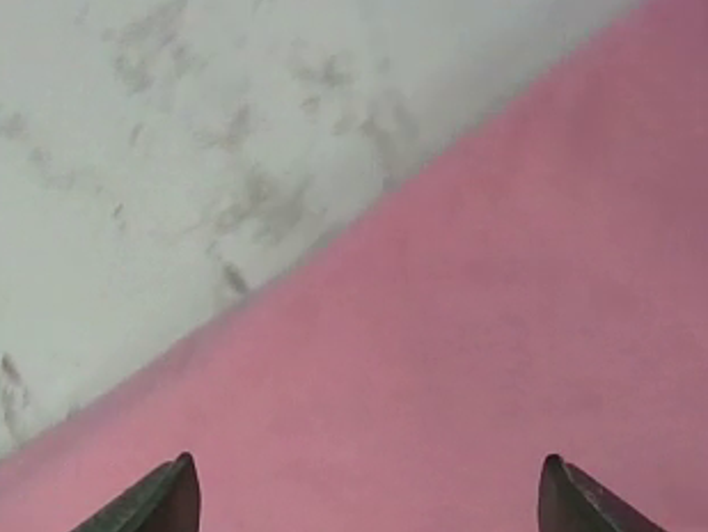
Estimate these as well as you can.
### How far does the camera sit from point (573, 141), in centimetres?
23.4 centimetres

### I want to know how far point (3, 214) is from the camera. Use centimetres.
36.0 centimetres

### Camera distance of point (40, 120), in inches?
13.5 inches

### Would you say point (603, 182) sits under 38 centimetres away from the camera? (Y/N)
Y

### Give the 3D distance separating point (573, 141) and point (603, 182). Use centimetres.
1.3 centimetres

